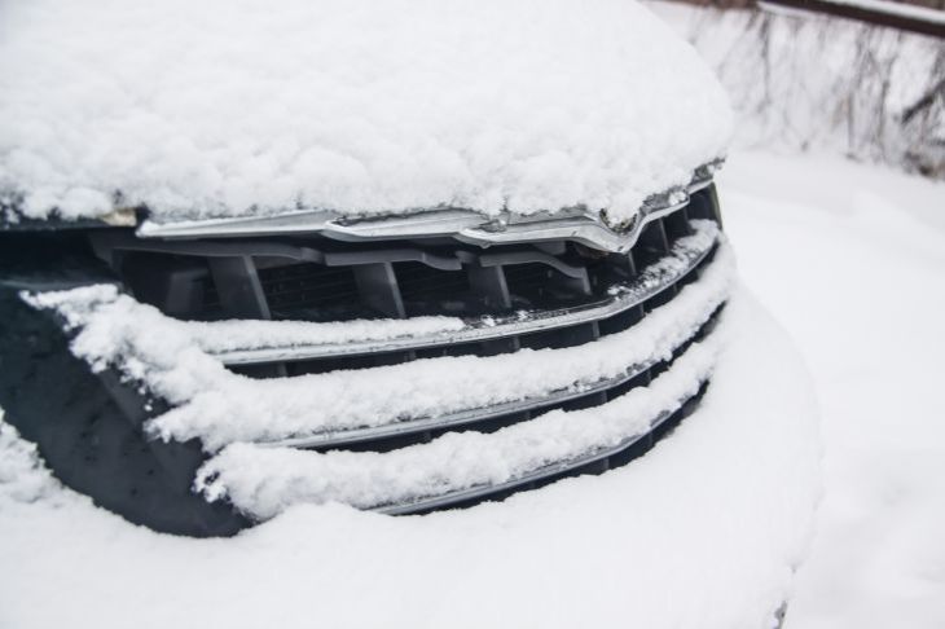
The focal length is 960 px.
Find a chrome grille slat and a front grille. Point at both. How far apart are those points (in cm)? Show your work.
Chrome grille slat: at (443, 221), depth ≈ 103.4 cm
Front grille: at (433, 285), depth ≈ 113.0 cm
Gap in the image plane ≈ 6.7 cm
Depth gap = 113.0 − 103.4 = 9.6 cm
Straight-line distance = √(gap in the image plane² + depth gap²) = √(6.7² + 9.6²) = 11.7 cm
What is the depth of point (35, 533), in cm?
92.1
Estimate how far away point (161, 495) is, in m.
0.958
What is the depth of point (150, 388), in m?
0.936
